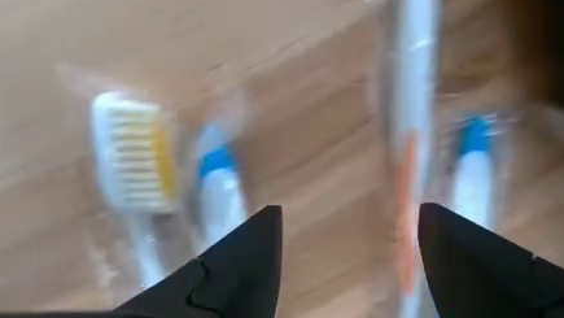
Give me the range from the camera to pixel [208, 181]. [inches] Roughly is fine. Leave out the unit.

5

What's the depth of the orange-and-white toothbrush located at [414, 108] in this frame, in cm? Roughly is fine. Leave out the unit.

13

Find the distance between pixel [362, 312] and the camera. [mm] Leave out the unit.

152

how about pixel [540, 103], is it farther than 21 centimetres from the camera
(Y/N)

N.

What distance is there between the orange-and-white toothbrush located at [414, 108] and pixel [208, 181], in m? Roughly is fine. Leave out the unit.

0.07

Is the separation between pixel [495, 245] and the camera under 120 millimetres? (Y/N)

Y.

